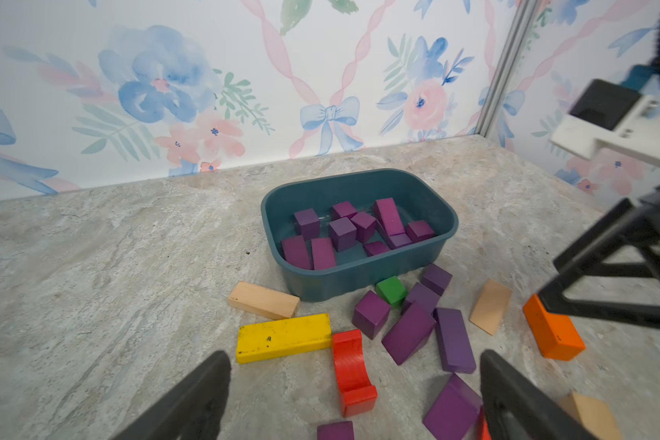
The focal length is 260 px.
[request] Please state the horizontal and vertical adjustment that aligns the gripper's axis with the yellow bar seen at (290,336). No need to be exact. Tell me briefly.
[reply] Move 3 inches left and 5 inches down.
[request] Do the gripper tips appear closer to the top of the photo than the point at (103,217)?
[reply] No.
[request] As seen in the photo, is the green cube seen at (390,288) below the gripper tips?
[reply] No.
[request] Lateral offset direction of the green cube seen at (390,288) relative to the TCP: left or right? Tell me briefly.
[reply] Right.
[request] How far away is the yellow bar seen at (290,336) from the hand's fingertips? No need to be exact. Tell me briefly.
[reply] It measures 7 inches.
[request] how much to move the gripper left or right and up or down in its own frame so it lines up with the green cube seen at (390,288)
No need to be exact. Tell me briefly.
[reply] Move 2 inches right and 5 inches down.
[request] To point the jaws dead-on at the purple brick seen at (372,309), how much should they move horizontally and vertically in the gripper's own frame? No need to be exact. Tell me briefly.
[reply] It's 1 inch right and 5 inches down.
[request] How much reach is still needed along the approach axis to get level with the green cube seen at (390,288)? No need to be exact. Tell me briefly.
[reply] The green cube seen at (390,288): 7 inches.
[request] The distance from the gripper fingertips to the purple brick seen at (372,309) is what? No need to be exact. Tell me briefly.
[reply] Estimated at 7 inches.
